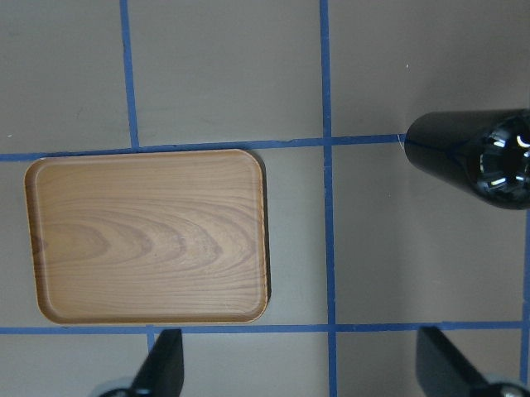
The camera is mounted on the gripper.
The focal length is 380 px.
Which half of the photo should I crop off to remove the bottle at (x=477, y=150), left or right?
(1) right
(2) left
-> (1) right
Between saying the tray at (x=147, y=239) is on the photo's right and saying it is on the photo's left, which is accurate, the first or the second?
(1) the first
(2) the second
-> (2) the second
